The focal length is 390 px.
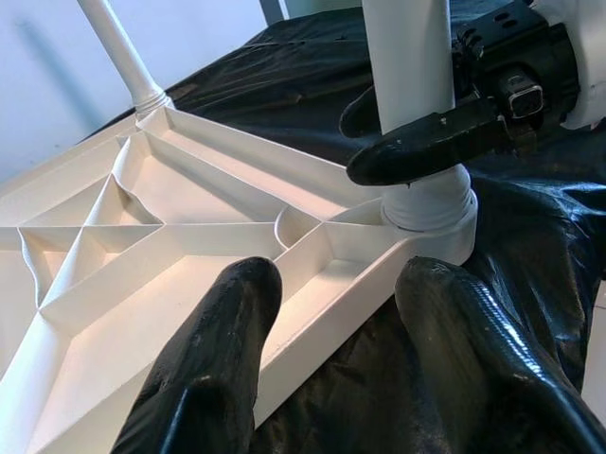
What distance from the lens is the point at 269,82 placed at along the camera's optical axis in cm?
53.9

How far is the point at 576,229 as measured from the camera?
21.4 centimetres

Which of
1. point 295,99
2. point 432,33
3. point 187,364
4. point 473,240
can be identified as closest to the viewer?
point 187,364

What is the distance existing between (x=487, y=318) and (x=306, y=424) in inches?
5.23

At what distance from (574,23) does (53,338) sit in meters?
0.309

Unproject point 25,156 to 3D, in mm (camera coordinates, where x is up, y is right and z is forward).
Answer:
(112, -452, 621)

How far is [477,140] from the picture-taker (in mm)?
160

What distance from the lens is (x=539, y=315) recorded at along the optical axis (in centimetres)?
18.7

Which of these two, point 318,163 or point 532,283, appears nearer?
point 532,283

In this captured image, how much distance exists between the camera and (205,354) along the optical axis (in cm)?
6.3

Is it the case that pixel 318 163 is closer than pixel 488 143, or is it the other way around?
pixel 488 143

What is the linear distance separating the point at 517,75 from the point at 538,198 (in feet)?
0.358

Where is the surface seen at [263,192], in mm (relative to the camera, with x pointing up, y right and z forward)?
(23, -30, 269)

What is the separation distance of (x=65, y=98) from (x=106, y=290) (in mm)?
557

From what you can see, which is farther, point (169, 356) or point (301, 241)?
point (301, 241)

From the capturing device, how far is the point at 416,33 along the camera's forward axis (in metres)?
0.160

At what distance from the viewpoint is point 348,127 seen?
0.231 meters

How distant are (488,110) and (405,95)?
36 mm

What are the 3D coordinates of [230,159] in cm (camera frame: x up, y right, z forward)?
(6.6, -7.5, 38.3)

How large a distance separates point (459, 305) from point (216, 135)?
366mm

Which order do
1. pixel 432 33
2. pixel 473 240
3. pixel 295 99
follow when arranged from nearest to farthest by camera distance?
pixel 432 33
pixel 473 240
pixel 295 99

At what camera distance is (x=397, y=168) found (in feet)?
0.546

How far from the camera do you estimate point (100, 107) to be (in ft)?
2.307
